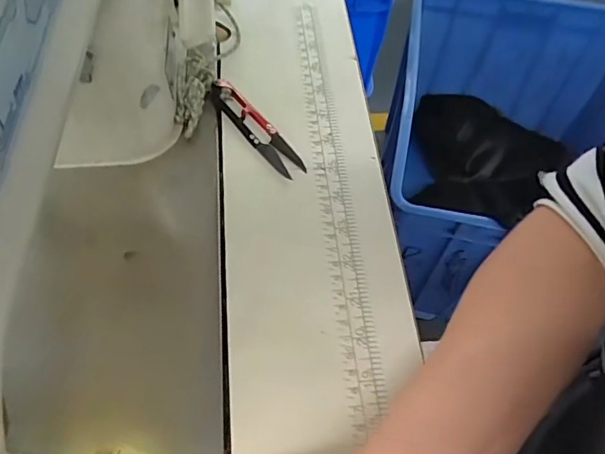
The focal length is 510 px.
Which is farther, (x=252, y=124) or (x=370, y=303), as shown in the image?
(x=252, y=124)

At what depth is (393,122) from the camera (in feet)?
4.823

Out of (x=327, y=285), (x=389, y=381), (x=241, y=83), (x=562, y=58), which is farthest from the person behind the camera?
(x=562, y=58)

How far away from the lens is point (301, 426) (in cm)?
28.3

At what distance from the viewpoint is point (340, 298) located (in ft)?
1.066

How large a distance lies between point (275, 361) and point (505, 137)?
4.142 feet

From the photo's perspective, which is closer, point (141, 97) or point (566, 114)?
point (141, 97)

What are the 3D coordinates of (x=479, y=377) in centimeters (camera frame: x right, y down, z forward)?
(8.3, 7.1, 24.2)

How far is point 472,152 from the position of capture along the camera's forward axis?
4.288 feet

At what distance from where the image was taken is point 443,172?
127.4cm

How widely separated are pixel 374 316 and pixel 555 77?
1124 mm

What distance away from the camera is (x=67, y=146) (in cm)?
35.3

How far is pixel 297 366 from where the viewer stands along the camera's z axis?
30.1 centimetres

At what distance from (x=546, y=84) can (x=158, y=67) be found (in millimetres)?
1123

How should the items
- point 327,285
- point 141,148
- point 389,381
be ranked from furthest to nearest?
1. point 141,148
2. point 327,285
3. point 389,381

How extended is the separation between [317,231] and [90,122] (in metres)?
0.166

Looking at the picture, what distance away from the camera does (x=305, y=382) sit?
29.6cm

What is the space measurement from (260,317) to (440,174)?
1.044 metres

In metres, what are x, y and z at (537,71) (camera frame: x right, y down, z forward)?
(0.566, -0.376, 1.242)

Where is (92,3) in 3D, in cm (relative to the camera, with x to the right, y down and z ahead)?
(-9.6, -10.2, 23.6)

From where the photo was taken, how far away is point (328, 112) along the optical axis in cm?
41.1

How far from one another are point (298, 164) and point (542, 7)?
1252 mm

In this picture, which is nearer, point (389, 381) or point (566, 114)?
point (389, 381)
